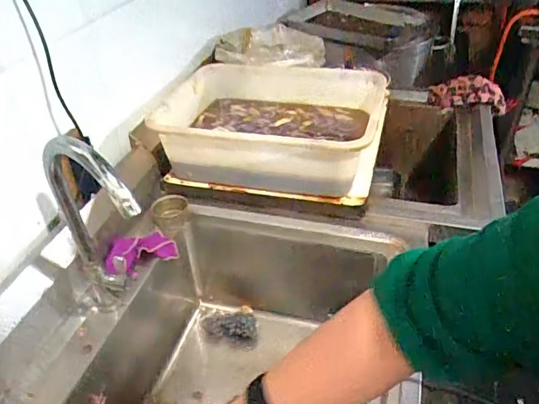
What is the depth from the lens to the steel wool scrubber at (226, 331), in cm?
103.3
